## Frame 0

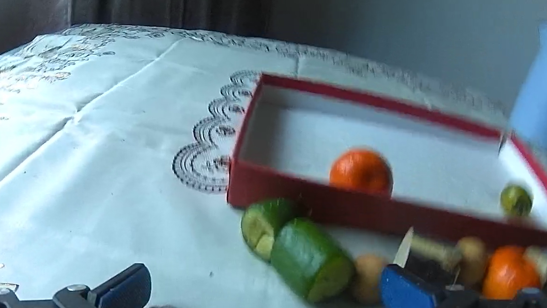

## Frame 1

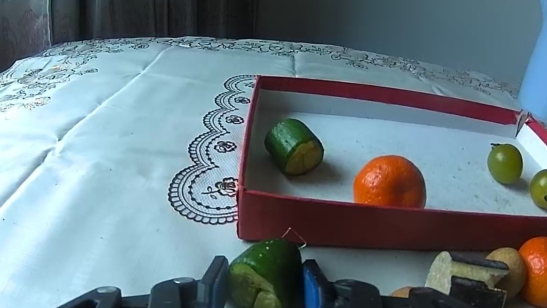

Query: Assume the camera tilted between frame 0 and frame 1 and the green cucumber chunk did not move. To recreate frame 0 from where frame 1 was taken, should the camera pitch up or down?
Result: Up.
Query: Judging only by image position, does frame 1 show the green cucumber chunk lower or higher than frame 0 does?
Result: Higher.
